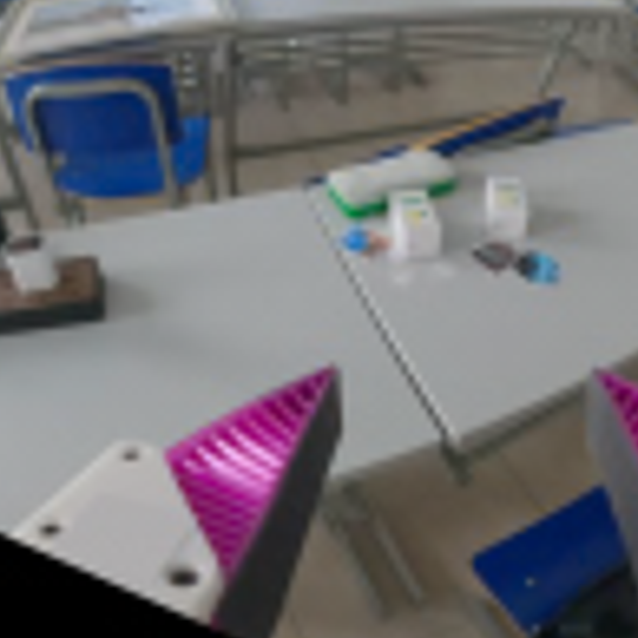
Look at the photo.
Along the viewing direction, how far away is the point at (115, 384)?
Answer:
I'd estimate 53.7 centimetres.
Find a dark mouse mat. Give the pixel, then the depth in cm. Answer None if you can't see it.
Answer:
None
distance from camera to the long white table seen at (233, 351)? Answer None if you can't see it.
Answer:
56.9 centimetres, roughly.
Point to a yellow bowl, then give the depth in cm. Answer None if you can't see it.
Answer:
None
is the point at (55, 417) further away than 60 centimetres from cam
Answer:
No.
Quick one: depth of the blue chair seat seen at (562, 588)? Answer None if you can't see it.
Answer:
Somewhere near 70.3 centimetres.
